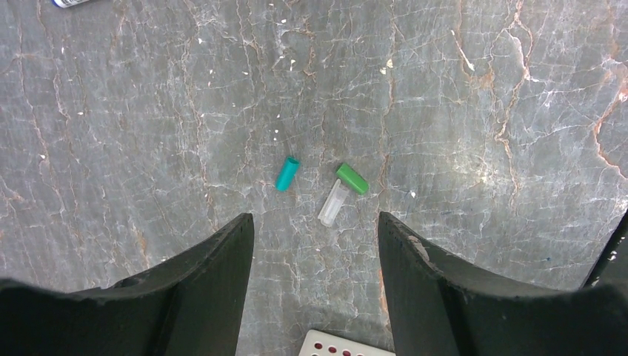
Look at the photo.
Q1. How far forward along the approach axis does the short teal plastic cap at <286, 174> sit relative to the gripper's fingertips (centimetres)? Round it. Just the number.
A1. 10

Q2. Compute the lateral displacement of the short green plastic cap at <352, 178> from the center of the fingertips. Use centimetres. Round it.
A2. right 3

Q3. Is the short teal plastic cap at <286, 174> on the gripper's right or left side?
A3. left

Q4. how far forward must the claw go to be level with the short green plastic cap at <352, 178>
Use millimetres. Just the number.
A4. 95

